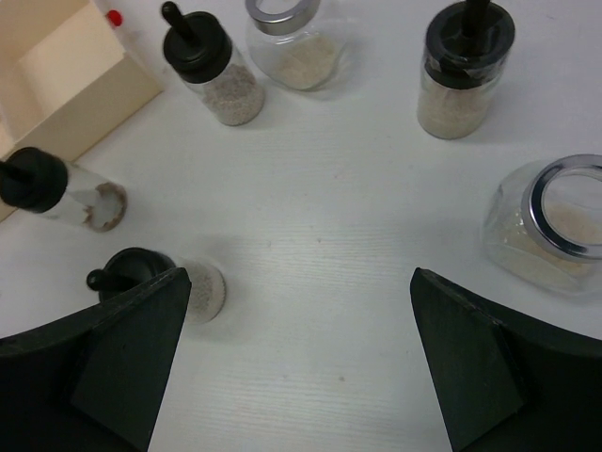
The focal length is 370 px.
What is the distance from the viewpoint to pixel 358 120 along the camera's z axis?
39.1cm

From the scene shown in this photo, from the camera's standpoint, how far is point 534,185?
0.237 meters

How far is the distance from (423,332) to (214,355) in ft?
0.934

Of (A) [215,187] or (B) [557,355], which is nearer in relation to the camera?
(B) [557,355]

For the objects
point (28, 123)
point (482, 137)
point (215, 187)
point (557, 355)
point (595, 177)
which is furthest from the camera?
point (28, 123)

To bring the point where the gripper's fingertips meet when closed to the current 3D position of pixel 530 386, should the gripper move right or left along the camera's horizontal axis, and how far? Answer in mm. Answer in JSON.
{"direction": "right", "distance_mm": 45}

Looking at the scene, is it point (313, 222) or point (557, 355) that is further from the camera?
point (313, 222)

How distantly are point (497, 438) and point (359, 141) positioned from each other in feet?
1.086

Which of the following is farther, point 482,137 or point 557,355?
point 482,137

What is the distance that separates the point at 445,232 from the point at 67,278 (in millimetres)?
427

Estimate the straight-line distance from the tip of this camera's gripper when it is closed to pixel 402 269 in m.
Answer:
0.219

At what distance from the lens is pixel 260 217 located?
0.393 m

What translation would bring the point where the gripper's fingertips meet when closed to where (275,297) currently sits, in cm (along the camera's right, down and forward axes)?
(-2.3, 5.1, 22.0)

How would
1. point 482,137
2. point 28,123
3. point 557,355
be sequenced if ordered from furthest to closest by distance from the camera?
point 28,123, point 482,137, point 557,355

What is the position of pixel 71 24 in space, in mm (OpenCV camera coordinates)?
(-330, -291, 535)

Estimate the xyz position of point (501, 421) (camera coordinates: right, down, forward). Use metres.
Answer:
(0.045, 0.043, 0.080)

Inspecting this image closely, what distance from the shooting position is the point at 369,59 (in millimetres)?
405

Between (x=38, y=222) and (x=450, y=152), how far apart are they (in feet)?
1.636

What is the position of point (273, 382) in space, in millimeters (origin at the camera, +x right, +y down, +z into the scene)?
(-23, 150, 350)

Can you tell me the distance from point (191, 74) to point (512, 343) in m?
0.340

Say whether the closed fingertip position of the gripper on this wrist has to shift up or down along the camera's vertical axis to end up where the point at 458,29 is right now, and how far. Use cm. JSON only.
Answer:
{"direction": "up", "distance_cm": 16.2}

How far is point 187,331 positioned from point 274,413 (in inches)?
4.72

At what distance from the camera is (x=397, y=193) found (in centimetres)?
36.2

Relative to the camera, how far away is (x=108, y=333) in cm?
9.0

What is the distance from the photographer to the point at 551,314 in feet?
1.002

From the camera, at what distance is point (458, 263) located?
1.093 feet

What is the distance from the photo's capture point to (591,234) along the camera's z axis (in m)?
0.308
